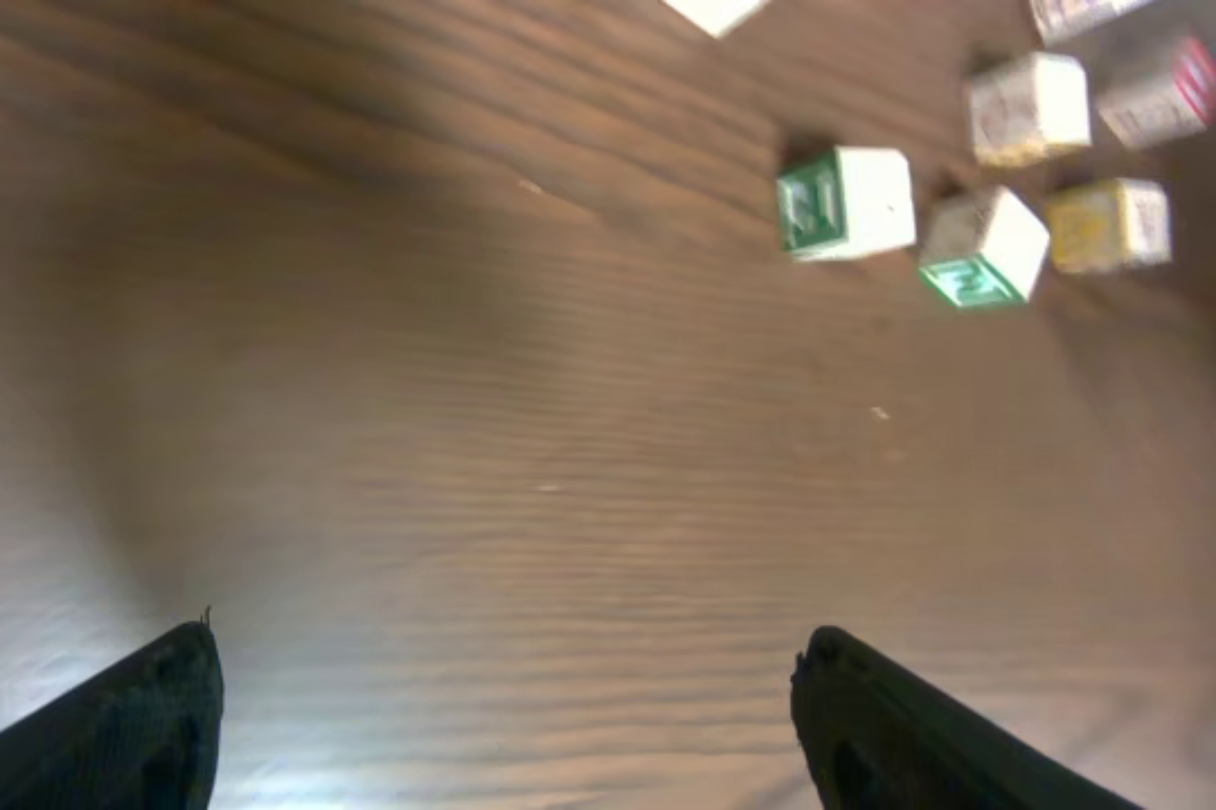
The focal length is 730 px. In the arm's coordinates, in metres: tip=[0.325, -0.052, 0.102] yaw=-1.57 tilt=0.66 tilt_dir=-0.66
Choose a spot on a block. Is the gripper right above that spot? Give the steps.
Block: at (987, 244)
Spot straight below the gripper: (330, 548)
Error right in the picture ~ 0.226 m
Error up in the picture ~ 0.102 m
Picture right, in the arm's axes = (cos(yaw), sin(yaw)) = (cos(-1.57), sin(-1.57)) = (0.001, -1.000)
Picture up, in the arm's axes = (-sin(yaw), cos(yaw)) = (1.000, 0.001)
Move = error right * picture right + error up * picture up = 0.226 * (0.001, -1.000) + 0.102 * (1.000, 0.001) = (0.102, -0.226) m
Goal = tip + move = (0.325, -0.052) + (0.102, -0.226) = (0.427, -0.278) m
Distance to move = sqrt(0.102**2 + (-0.226)**2) = 0.248 m
Lined up (within 0.02 m)? 0.248 >= 0.02, so no
